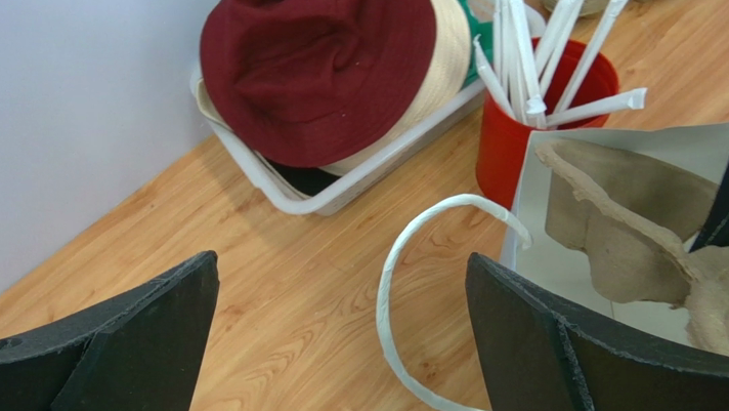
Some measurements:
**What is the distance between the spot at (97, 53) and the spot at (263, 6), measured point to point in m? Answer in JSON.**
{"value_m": 0.213}

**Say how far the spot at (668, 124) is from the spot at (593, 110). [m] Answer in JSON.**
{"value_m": 0.220}

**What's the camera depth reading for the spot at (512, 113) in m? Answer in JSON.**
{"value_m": 0.394}

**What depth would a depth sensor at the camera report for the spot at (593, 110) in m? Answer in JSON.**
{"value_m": 0.365}

